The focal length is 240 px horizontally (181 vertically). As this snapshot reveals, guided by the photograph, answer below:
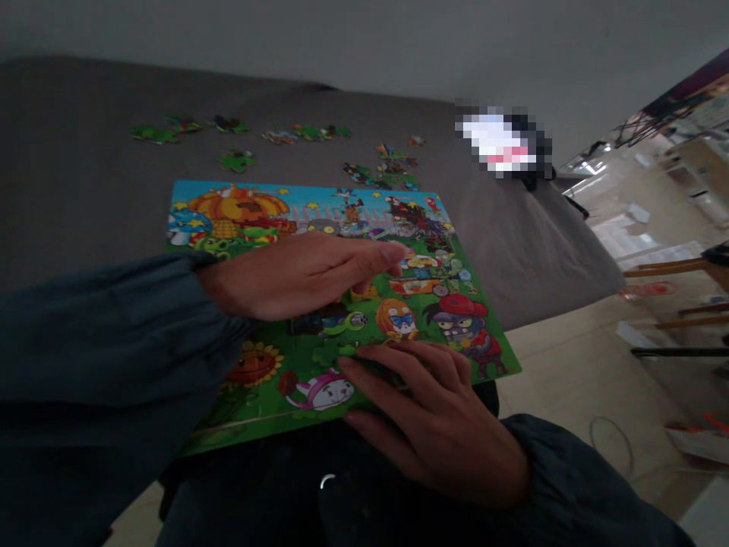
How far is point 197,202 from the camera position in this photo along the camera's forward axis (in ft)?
0.812

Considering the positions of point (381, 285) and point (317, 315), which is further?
point (381, 285)

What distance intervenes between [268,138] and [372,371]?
1.178ft

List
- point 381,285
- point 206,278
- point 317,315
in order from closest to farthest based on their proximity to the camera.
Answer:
point 206,278, point 317,315, point 381,285

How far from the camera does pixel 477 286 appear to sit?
0.267 meters

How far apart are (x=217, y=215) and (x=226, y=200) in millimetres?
25

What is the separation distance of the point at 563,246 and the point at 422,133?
1.055 ft

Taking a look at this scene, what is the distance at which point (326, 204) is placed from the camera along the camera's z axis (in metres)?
0.280

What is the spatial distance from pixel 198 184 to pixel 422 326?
294 millimetres

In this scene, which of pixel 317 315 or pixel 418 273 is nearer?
pixel 317 315

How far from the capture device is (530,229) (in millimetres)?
343

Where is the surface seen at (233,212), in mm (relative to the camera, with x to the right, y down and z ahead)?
(-129, -81, 251)

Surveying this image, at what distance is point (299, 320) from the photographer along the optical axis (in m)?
0.212

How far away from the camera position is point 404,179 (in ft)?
1.099

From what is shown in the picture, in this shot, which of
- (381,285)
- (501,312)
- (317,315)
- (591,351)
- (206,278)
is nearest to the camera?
(206,278)

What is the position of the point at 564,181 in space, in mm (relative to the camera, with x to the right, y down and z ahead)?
(1071, -655, 1242)

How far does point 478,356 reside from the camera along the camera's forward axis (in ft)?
0.738

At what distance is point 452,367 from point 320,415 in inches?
4.22

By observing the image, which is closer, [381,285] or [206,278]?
[206,278]

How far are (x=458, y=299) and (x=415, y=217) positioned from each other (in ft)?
0.471

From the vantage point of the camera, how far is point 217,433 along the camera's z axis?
16.4 cm

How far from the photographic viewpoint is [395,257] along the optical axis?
14.7 cm

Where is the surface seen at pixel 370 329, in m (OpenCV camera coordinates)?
(0.006, 0.067, 0.218)
